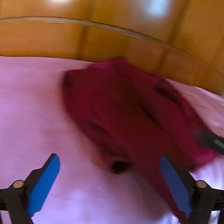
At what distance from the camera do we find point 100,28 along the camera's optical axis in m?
0.50

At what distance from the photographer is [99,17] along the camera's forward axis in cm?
46.3

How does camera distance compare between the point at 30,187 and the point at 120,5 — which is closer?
the point at 30,187

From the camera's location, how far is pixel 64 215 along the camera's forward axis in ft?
0.44

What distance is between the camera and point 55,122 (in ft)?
0.80

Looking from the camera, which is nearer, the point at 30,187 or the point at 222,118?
the point at 30,187

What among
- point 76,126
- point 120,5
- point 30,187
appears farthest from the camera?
point 120,5

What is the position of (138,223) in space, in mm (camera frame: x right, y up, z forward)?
(38, -154, 148)

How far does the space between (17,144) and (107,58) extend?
1.706 ft

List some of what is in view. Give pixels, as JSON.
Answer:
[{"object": "dark red small garment", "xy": [133, 112]}]

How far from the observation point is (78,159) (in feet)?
0.67

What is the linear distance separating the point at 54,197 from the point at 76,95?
0.21 m

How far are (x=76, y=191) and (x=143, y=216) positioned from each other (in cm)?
10.4

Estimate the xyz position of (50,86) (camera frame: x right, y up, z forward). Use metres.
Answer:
(-0.153, 0.065, 0.323)

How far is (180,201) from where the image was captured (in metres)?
0.07

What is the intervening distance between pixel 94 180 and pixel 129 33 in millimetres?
569

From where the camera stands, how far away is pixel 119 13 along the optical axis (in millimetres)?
463

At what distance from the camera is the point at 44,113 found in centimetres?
25.3
